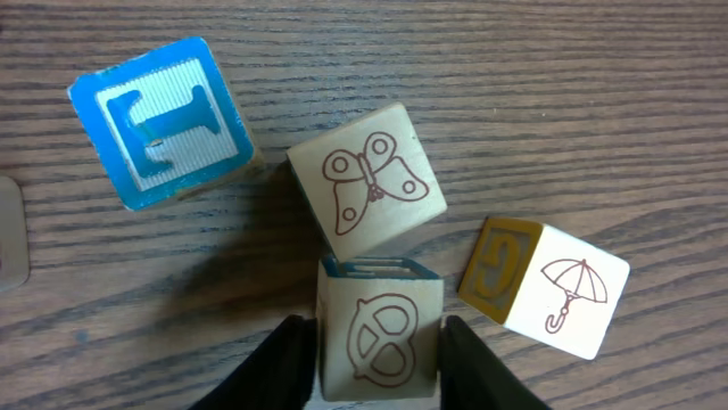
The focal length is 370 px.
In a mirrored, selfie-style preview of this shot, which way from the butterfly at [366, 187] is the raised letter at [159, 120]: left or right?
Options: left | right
right
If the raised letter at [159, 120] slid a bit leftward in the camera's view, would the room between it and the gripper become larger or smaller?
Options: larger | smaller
larger
